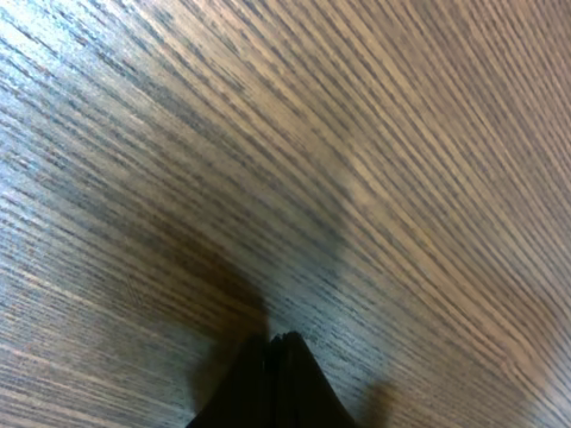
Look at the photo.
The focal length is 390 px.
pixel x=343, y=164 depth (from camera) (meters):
0.097
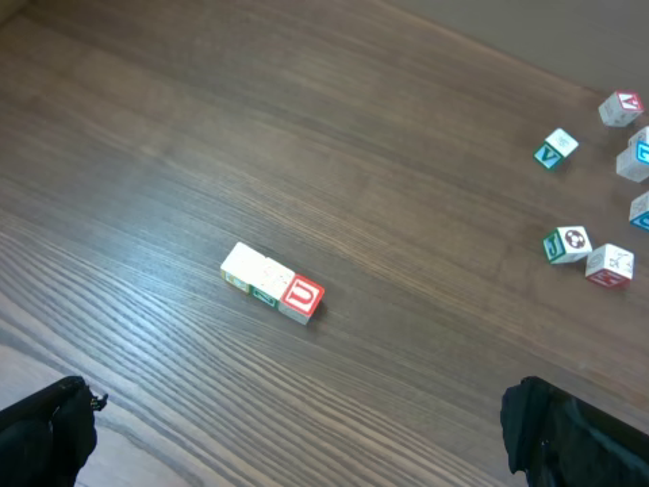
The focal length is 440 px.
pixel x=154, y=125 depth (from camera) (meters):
0.469
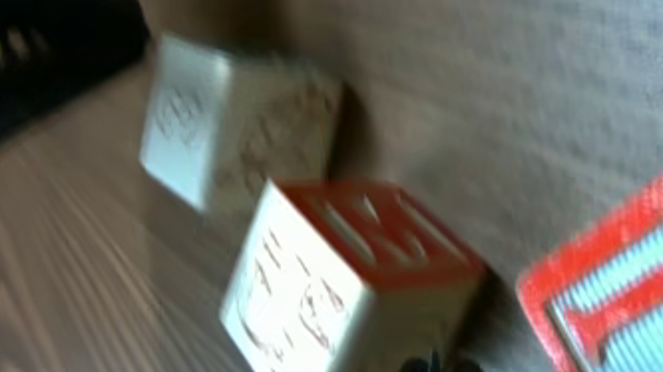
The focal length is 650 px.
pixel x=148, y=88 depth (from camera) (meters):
0.223
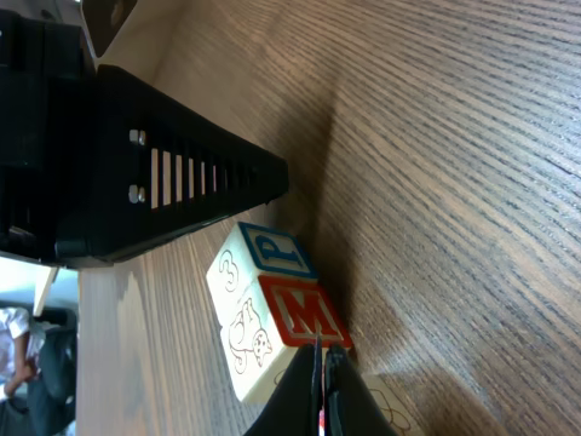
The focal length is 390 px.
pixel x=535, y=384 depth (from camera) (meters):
0.086
